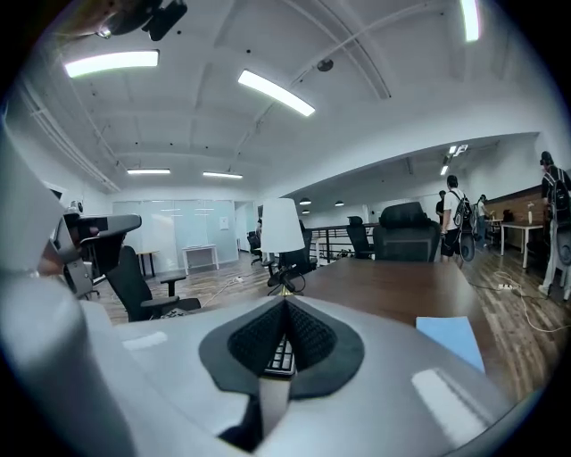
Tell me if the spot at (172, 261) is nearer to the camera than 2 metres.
Nope.

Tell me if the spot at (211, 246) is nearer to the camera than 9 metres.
Yep.

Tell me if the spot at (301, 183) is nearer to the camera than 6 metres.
Yep.

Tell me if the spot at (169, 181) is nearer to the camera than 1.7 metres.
Nope.

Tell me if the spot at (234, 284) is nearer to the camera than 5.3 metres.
Yep.

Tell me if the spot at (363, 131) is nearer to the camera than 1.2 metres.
Nope.

